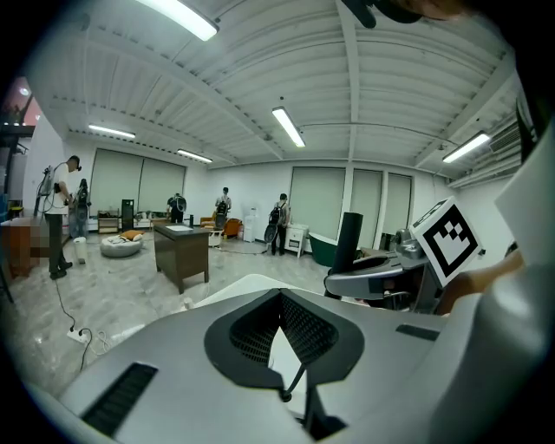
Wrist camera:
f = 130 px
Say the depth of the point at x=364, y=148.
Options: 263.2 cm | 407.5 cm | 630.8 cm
263.2 cm

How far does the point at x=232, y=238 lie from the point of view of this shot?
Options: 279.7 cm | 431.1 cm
431.1 cm

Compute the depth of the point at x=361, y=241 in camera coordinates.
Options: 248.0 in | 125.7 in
125.7 in

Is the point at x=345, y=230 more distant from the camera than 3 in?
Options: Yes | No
Yes

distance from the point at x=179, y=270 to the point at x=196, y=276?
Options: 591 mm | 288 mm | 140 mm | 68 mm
591 mm

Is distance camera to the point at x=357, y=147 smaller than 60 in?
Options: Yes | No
No

